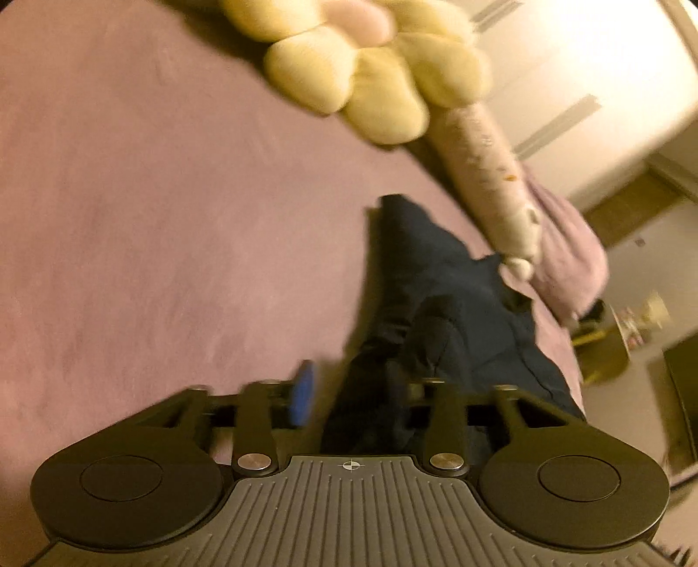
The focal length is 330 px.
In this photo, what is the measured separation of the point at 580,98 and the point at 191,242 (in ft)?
7.456

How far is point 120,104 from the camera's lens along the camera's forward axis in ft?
0.627

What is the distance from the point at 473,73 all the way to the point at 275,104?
363mm

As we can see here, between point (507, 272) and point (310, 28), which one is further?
point (507, 272)

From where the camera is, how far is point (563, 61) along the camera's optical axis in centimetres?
129.2

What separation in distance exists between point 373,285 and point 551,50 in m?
2.109

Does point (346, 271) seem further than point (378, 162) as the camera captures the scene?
No

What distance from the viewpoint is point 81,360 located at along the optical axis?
11.4 centimetres

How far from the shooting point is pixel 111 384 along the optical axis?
12.1cm

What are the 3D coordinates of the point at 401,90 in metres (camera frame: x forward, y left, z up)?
(0.468, -0.086, 0.329)

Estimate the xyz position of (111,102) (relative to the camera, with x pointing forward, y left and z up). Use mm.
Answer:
(185, 199, 156)

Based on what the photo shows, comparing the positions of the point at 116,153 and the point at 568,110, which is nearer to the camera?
the point at 116,153

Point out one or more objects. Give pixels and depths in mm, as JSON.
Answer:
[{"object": "dark navy garment", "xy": [441, 305], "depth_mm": 169}, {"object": "white wardrobe", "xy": [589, 87], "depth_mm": 1319}, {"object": "purple bed cover", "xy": [153, 218], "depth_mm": 179}]

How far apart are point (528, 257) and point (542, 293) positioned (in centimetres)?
17.9

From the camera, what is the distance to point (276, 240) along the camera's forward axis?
250 millimetres

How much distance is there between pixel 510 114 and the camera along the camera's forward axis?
1.637 m

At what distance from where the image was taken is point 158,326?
15.3cm

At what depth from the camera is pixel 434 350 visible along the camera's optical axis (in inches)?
5.85
